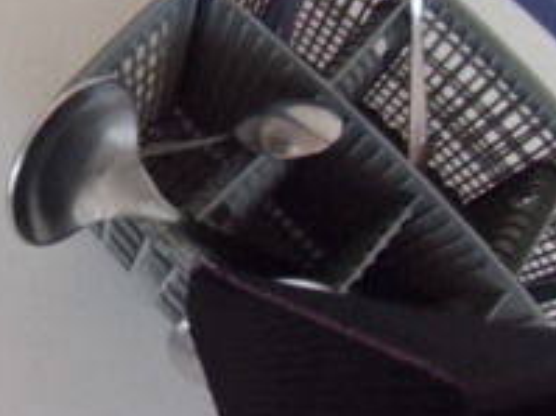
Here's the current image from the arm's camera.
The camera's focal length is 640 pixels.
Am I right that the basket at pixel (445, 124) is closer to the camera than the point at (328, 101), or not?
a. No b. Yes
a.
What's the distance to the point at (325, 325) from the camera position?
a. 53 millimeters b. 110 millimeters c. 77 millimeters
c.
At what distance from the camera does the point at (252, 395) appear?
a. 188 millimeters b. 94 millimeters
b.
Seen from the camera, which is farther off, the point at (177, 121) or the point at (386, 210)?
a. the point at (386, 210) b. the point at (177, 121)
b.
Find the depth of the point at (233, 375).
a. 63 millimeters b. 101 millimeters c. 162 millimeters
b.
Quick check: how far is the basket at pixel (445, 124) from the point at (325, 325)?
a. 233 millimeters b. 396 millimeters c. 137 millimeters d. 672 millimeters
a.
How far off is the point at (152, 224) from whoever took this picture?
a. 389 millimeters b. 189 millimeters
b.
